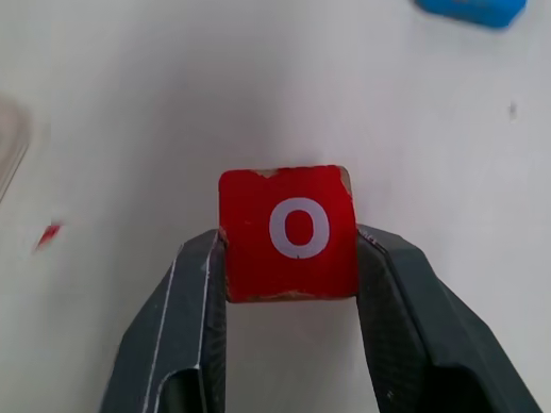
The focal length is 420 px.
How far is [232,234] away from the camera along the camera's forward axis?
9.7 cm

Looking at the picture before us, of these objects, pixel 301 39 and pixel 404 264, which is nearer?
pixel 404 264

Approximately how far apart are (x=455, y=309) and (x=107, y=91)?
4.45 inches

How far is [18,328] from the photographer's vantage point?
0.371ft

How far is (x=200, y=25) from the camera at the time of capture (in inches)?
5.22

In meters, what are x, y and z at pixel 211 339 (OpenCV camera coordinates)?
(-0.010, 0.020, 0.063)

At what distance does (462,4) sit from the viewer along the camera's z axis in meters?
0.13

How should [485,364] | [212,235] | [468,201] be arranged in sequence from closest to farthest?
[485,364]
[212,235]
[468,201]

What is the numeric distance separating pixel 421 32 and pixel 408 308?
0.10 m

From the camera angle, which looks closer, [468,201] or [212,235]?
[212,235]

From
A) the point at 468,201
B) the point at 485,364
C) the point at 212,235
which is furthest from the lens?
the point at 468,201

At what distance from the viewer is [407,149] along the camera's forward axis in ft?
0.41

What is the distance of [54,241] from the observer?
0.12 meters

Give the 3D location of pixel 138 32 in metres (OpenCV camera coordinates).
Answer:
(-0.044, -0.056, 0.132)

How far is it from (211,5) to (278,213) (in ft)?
0.26

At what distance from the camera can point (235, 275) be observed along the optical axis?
9.5 centimetres

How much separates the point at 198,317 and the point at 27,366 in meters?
0.08

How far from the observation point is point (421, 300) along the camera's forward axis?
67 millimetres

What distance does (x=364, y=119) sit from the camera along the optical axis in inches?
5.01

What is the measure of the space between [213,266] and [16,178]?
0.08 metres

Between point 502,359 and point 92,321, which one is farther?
point 92,321

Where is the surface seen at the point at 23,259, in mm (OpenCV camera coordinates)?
(-73, 15, 117)
